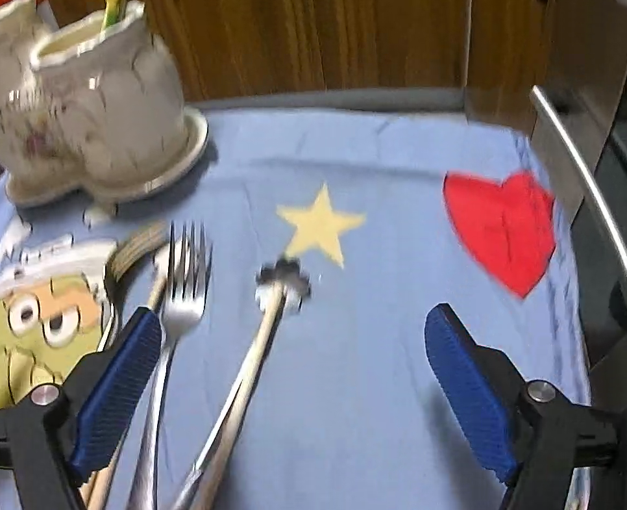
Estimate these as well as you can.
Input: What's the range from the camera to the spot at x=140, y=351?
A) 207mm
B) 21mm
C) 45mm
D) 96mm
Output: D)
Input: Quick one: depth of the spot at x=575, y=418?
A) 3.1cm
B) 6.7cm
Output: B)
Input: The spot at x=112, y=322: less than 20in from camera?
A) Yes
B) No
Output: A)
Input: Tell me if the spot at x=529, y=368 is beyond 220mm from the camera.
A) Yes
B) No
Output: B)
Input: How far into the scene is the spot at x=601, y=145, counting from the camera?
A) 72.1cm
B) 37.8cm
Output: B)
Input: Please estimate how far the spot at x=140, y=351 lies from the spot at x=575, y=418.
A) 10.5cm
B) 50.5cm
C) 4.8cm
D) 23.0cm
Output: A)
